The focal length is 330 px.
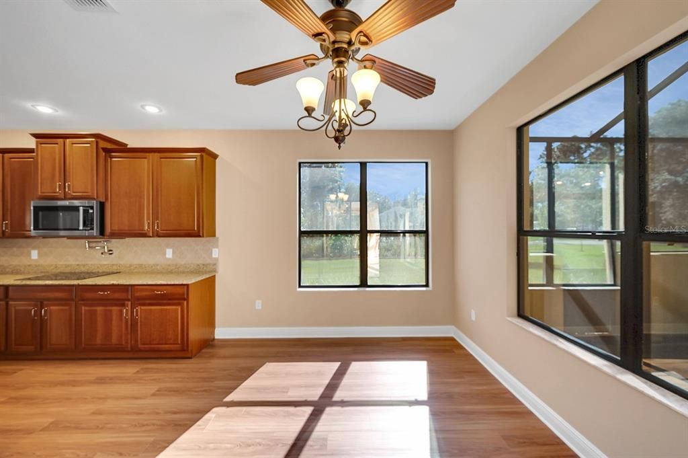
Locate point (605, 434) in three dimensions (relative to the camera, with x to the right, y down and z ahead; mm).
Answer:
(1499, 1180, 1906)

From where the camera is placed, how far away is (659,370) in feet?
5.58

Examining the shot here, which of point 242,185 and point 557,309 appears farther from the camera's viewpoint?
point 242,185

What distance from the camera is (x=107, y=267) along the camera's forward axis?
4.23 m

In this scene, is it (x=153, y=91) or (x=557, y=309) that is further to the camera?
(x=153, y=91)

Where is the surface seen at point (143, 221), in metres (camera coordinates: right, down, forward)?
(-2.35, -0.09, 3.90)

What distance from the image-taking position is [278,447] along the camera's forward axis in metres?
2.14

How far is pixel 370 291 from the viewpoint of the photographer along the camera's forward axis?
4375mm

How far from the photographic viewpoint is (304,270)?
447 cm

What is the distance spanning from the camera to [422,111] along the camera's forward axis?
3.66 m

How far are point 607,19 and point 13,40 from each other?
3.78 metres

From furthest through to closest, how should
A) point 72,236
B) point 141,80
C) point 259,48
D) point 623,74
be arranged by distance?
1. point 72,236
2. point 141,80
3. point 259,48
4. point 623,74

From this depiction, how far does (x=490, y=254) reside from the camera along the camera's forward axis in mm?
3309

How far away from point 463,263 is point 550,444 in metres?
2.12

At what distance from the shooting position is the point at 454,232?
4.36 meters

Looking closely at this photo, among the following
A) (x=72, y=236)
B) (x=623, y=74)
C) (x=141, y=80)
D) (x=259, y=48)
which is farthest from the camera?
(x=72, y=236)

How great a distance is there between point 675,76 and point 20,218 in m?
5.94

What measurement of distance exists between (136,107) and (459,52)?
3.24m

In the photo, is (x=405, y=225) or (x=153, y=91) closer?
(x=153, y=91)

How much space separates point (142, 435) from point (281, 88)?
294cm

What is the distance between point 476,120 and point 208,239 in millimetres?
3538

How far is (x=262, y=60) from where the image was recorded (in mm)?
2576

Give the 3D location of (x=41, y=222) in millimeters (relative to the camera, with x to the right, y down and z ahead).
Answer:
(-3404, -76, 3742)
